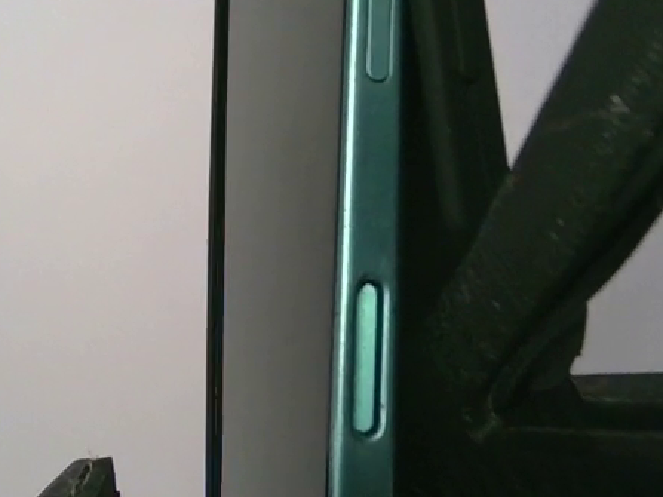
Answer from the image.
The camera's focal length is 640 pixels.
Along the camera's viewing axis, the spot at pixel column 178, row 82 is 384 mm out.
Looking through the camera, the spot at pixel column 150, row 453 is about 403 mm away.
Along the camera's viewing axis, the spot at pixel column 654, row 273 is 446 mm out.
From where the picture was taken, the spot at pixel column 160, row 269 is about 391 mm away.
